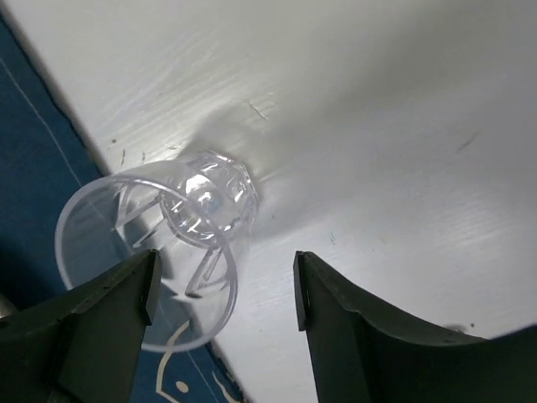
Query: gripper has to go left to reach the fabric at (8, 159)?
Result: Yes.
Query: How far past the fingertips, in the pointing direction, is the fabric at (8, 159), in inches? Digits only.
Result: 4.4
